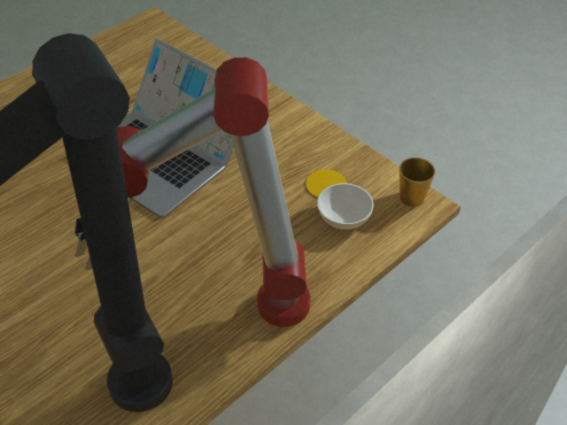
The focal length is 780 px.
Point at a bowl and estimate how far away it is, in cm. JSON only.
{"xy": [345, 205], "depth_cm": 183.5}
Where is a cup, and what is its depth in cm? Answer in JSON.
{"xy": [418, 173], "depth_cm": 184.5}
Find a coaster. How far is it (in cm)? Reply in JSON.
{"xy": [322, 181], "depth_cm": 189.2}
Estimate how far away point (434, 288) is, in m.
2.658
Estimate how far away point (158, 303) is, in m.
1.647
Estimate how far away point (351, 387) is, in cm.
239.7
